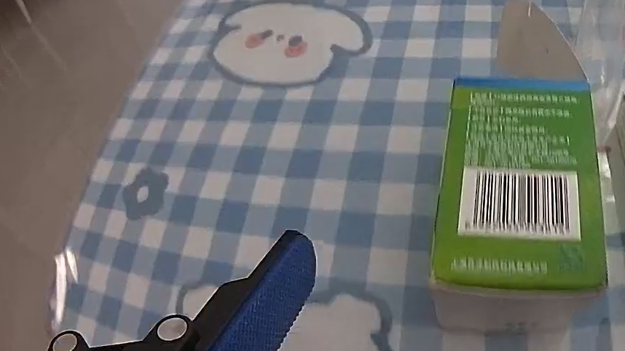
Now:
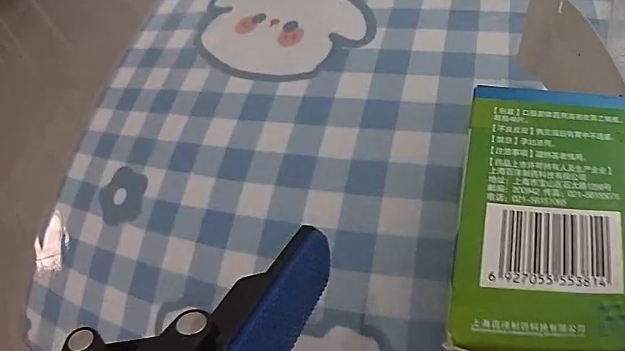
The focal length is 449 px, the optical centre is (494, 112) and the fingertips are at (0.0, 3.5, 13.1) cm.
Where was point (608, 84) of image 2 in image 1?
[569, 72]
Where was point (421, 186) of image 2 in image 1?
[414, 172]
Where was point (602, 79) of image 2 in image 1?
[564, 69]
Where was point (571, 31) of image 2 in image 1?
[539, 31]
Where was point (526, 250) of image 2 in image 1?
[496, 205]
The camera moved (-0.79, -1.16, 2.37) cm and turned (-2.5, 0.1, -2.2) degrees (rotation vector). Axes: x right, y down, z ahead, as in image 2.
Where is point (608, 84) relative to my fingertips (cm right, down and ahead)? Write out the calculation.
In image 1: (569, 72)
Lens distortion: small
Corrected for the turn = (569, 72) rotated by (2.5, -0.1, 2.2) degrees = (570, 55)
Parallax in x = 570 − 608 = -38 px
Pixels from centre = 570 − 494 = 76 px
Depth = (focal length × move right − pixels from centre × move ahead) / parallax = (449 × (-0.79) − 76 × 2.37) / (-38) = (-354.71 − 180.12) / (-38) = -534.83 / (-38) = 14.1 cm
Right of the camera = (x − centre x) × depth / focal length = (608 − 494) × 14.1 / 449 = 3.6 cm
Down from the camera = (y − centre y) × depth / focal length = (84 − 112) × 14.1 / 449 = -0.9 cm
From the fingertips = (right, down, depth) − fingertips = (3.6, -0.9, 14.1) − (0.0, 3.5, 13.1) = (3.6, -4.4, 1.0) cm
Between the fingers? no
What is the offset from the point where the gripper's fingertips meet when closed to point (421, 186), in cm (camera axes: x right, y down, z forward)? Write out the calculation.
In image 1: (414, 172)
Lens distortion: small
Corrected for the turn = (414, 172) rotated by (2.5, -0.1, 2.2) degrees = (412, 149)
Parallax in y = 149 − 186 = -37 px
Pixels from centre = 149 − 112 = 37 px
Depth = (focal length × move down − pixels from centre × move ahead) / parallax = (449 × (-1.16) − 37 × 2.37) / (-37) = (-520.84 − 87.69) / (-37) = -608.53 / (-37) = 16.4 cm
Right of the camera = (x − centre x) × depth / focal length = (421 − 494) × 16.4 / 449 = -2.7 cm
Down from the camera = (y − centre y) × depth / focal length = (186 − 112) × 16.4 / 449 = 2.7 cm
From the fingertips = (right, down, depth) − fingertips = (-2.7, 2.7, 16.4) − (0.0, 3.5, 13.1) = (-2.7, -0.8, 3.3) cm
Between the fingers? no
